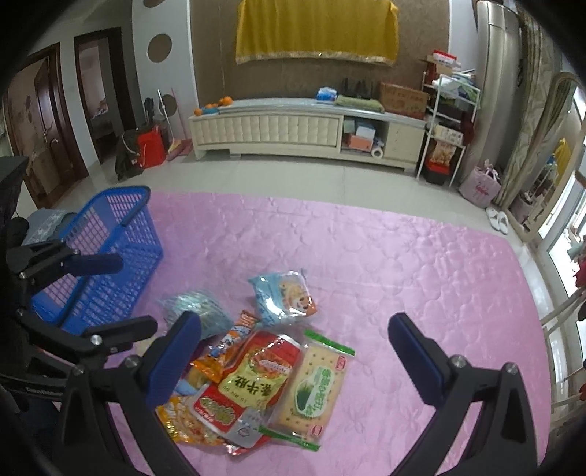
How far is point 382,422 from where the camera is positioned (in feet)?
0.58

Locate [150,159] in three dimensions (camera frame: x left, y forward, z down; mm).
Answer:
(1228, 1529, -767)

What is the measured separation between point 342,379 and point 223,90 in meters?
1.99

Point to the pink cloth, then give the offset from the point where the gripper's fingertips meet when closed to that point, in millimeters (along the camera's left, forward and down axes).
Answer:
(403, 264), offset (-173, 201, -12)

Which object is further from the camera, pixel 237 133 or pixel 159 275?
pixel 237 133

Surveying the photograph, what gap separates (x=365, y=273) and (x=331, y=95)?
1.33 m

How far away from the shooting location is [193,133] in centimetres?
141.1

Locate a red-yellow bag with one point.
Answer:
(262, 381)

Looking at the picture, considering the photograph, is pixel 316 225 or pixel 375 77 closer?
pixel 316 225

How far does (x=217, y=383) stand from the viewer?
0.18 m

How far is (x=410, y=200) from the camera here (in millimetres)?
1189

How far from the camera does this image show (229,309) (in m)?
0.28

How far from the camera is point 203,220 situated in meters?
0.40

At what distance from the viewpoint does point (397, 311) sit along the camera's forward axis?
27.5cm

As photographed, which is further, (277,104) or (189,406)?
(277,104)

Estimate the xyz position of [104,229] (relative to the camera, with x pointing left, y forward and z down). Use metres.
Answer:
(0.366, 0.317, -0.039)

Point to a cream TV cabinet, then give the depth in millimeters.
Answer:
[293,128], 1325 millimeters

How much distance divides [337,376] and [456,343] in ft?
0.59

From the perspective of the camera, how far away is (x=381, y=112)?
1.15 meters

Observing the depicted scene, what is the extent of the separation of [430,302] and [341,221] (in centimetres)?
20.9

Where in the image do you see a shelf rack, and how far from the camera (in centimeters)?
(447, 128), 102.2 centimeters

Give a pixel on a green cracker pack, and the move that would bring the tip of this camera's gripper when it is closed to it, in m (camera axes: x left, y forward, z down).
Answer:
(315, 392), offset (-0.020, 0.065, 0.108)
